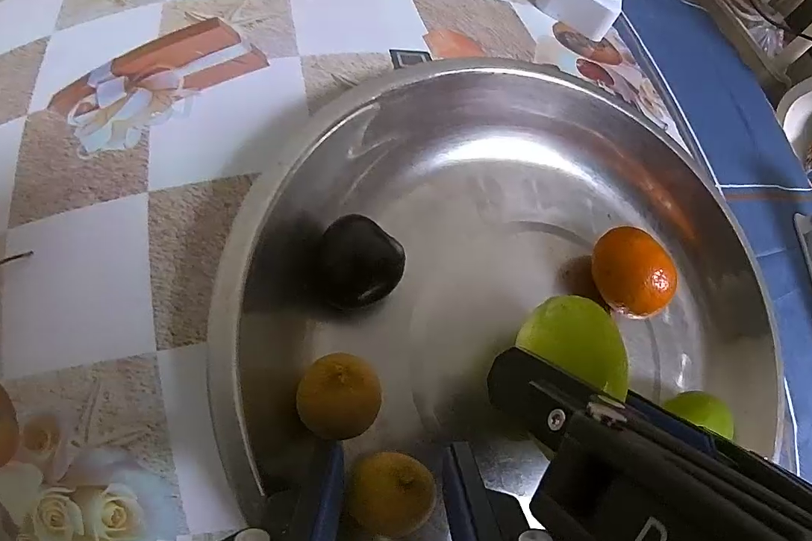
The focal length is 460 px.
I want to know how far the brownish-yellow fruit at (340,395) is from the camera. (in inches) 5.1 in
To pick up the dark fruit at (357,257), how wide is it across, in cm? 2.8 cm
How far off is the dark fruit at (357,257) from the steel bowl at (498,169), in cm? 8.2 cm
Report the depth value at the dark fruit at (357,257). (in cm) 13.9 cm
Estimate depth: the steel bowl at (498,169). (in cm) 18.0 cm
